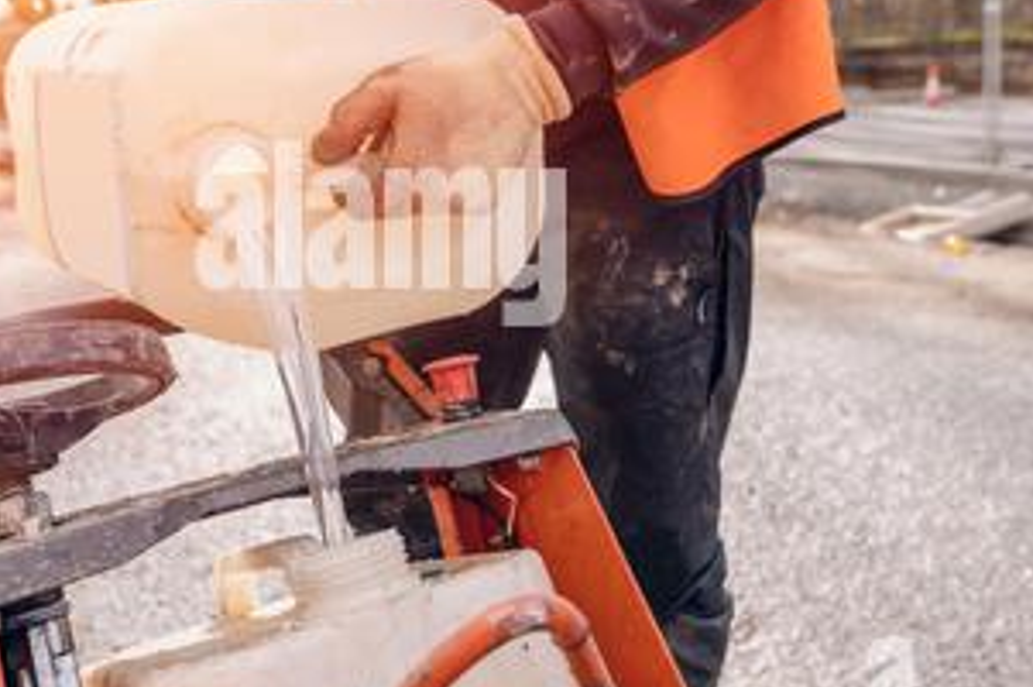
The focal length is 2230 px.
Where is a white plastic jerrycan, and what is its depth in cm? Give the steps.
Position in the image: (235, 163)
Opposite edges: (8, 108), (537, 224)
Span in pixels = √((537 − 8)² + (224 − 108)²) = 542 px
True span ≈ 41.0 cm
Distance = focal length × true span ÷ span in pixels = 2230 × 41.0 ÷ 542 = 168.7 cm
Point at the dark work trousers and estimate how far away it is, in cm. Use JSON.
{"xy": [629, 372], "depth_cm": 193.9}
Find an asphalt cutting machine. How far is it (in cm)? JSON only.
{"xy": [46, 551], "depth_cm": 145.6}
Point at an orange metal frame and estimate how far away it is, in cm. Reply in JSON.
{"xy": [465, 530], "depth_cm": 174.2}
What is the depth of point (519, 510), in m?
1.67
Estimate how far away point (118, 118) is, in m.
1.66
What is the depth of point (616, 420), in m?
1.96
